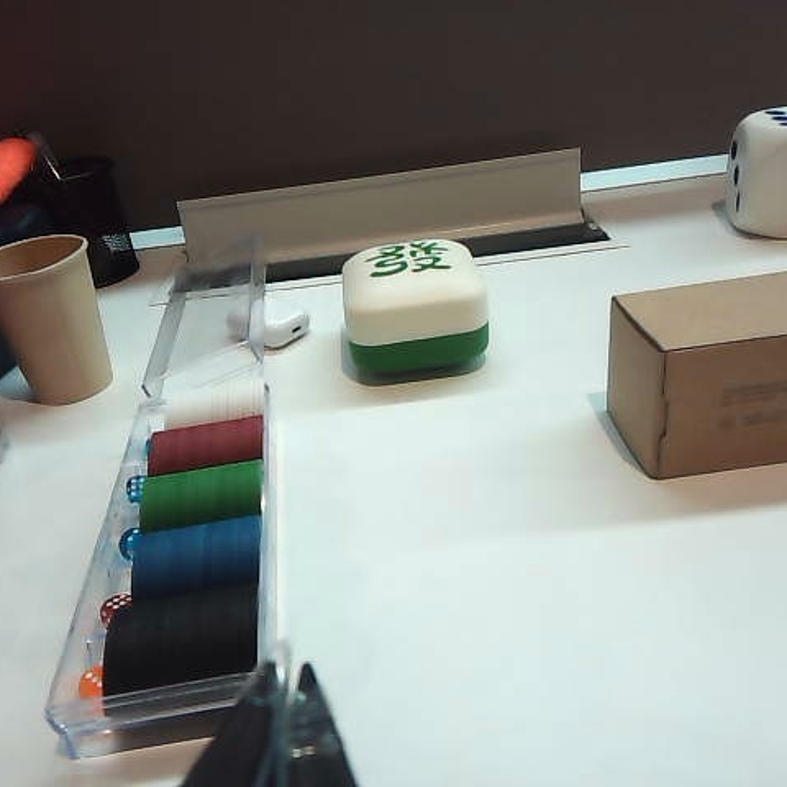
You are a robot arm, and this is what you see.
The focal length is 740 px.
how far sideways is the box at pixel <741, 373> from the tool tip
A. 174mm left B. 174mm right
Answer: B
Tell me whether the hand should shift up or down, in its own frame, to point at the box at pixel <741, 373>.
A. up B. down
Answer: B
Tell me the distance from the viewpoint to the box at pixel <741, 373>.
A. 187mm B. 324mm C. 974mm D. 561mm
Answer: B
